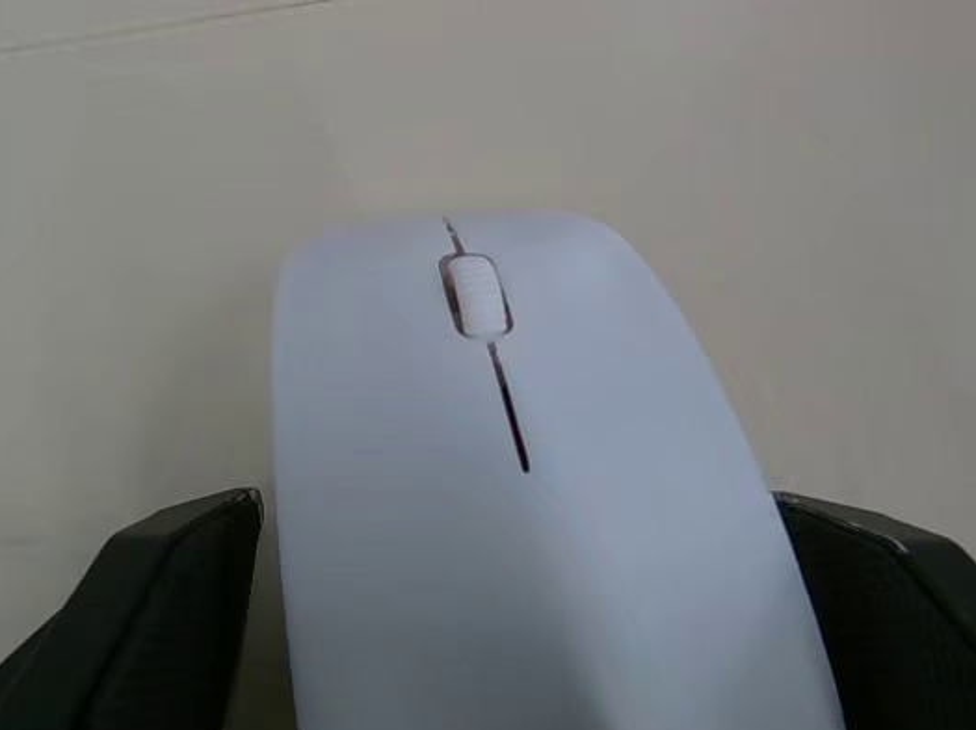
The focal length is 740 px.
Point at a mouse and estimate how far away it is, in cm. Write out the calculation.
Position in the image: (517, 556)
Edge pixels: (285, 584), (787, 542)
Size in the image = √((787 − 285)² + (584 − 542)²) = 504 px
True size ≈ 5.4 cm
Distance from the camera = focal length × true size ÷ size in the image = 740 × 5.4 ÷ 504 = 7.9 cm
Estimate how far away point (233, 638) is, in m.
0.090
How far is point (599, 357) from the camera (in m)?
0.090
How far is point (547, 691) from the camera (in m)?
0.067
